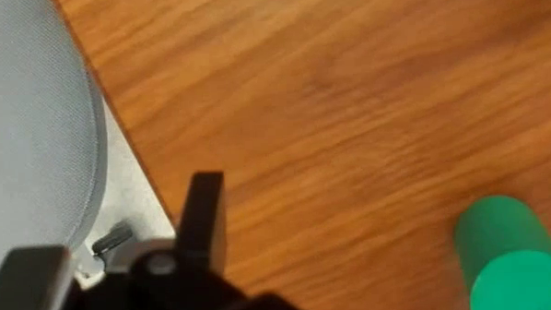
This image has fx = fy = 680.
How far is pixel <388, 102> from me, looking through this camera (m)?
0.230 m
How far is pixel <322, 308> from me, looking through this camera (m)?
0.247 m
How far is pixel <272, 124> from me, looking through this camera (m)?
0.240 m
How far is pixel <438, 13> from me, looking through this camera (m)?
0.222 m
How far is pixel <431, 27> from me, looking through this camera (m)?
0.223 m
How far is pixel <230, 153> from me, looking through this camera (m)?
0.245 m
